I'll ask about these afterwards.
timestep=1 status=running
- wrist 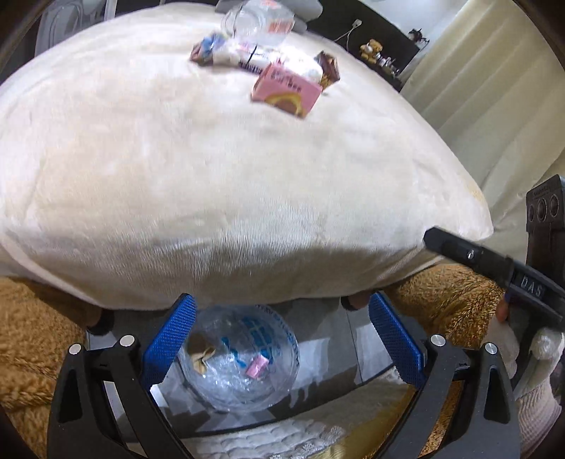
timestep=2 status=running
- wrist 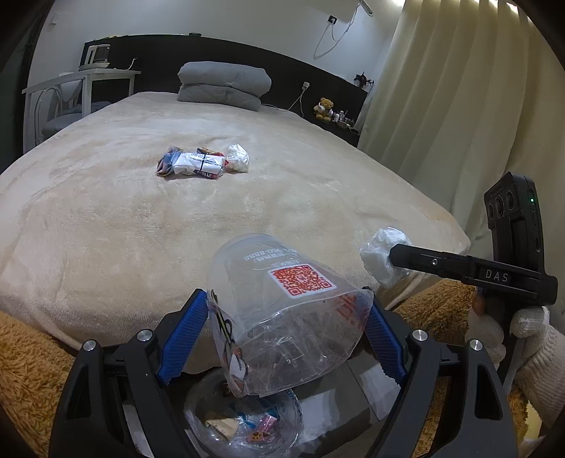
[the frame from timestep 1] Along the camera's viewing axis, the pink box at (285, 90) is 179 millimetres out.
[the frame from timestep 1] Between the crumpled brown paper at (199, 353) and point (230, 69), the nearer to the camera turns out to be point (230, 69).
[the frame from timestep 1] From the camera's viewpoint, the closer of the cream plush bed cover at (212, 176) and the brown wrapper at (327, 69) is the cream plush bed cover.
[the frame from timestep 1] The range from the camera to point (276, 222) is 161 millimetres.
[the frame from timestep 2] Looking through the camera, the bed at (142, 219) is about 219 millimetres away.
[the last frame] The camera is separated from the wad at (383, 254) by 172 millimetres.
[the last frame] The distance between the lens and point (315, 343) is 90 millimetres.
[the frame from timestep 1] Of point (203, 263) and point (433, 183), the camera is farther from point (433, 183).
